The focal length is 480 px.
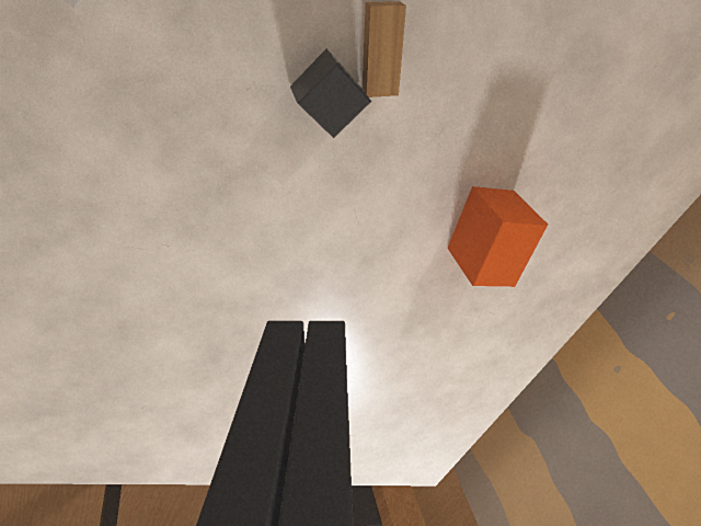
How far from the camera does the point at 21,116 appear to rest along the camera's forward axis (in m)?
0.329

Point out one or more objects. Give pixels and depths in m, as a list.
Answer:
- block (330,93): 0.331 m

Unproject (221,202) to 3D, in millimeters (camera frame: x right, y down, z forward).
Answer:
(-107, -51, 404)

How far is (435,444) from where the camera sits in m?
0.734

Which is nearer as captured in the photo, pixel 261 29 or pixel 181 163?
pixel 261 29

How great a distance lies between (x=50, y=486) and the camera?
5.754 feet

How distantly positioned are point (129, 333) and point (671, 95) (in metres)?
0.554

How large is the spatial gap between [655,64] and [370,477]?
2.113 ft

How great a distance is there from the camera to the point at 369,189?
0.430 meters

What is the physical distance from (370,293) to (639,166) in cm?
30.0

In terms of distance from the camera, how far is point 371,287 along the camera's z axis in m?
0.504

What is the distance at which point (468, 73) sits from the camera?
0.386m

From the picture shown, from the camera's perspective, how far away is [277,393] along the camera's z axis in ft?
0.249

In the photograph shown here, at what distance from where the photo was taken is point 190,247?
0.423 metres

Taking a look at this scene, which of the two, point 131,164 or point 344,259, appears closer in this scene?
point 131,164

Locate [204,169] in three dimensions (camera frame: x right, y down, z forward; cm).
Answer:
(-11.5, -7.4, 38.3)

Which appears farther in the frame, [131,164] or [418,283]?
[418,283]

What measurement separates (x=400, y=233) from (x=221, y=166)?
179 mm
